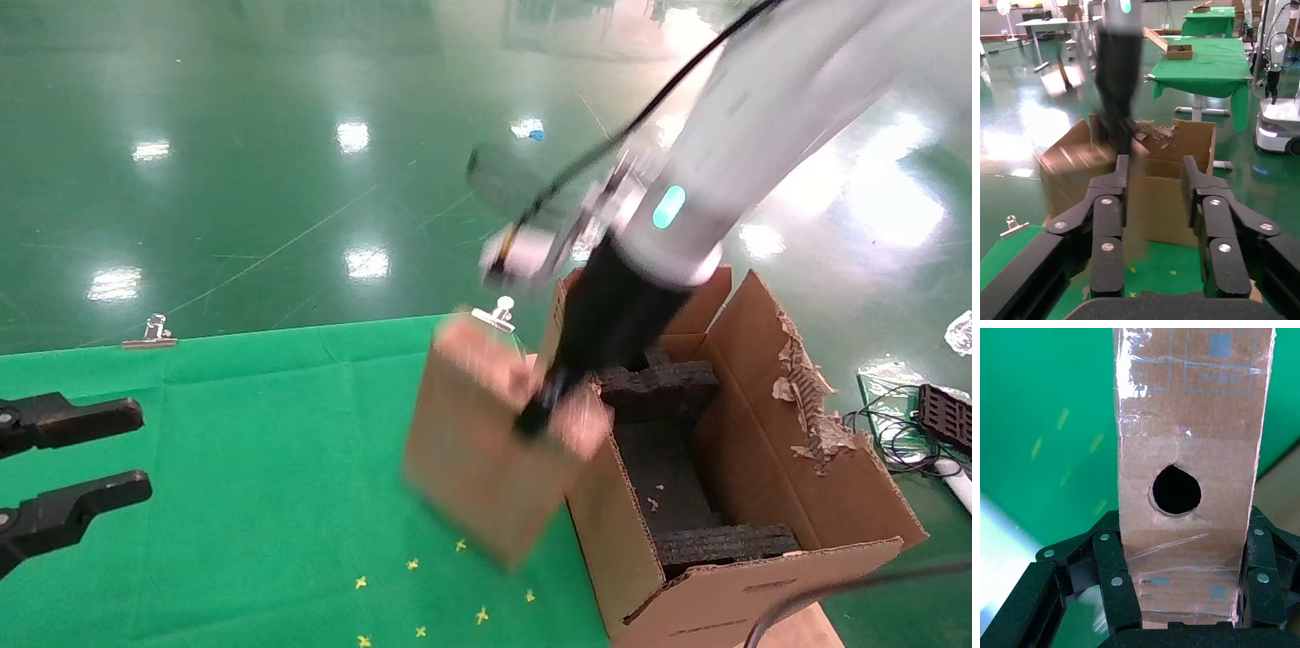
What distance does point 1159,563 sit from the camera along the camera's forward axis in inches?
4.56

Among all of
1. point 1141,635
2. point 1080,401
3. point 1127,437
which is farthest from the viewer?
point 1080,401

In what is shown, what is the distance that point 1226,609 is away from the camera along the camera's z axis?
12.0 cm

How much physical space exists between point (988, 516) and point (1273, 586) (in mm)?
502

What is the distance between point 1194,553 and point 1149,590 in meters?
0.026

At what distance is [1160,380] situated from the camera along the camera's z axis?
0.093 meters

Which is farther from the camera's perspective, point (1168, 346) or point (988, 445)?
point (988, 445)

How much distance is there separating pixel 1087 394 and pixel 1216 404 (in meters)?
0.341

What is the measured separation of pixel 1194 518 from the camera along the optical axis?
0.354 feet

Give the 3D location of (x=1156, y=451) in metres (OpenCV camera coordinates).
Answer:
(0.006, -0.013, 0.101)

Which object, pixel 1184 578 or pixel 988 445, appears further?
pixel 988 445

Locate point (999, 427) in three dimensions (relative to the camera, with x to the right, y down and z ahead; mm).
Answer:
(-204, -89, 443)

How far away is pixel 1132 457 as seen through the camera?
0.102m

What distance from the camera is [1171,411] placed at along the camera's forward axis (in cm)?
9.6

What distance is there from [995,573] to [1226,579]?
514 mm

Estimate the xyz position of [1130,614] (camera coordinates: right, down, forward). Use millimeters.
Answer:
(-3, 35, 80)

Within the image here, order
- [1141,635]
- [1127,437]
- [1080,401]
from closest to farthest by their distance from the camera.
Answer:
1. [1141,635]
2. [1127,437]
3. [1080,401]

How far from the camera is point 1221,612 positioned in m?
0.120

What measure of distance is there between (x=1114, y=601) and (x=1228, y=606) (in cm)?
5.9

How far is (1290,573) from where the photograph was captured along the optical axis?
0.348ft

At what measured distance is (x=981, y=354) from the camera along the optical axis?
42.1 cm

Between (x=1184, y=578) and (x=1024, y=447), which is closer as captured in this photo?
(x=1184, y=578)

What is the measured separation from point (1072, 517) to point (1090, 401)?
0.585ft
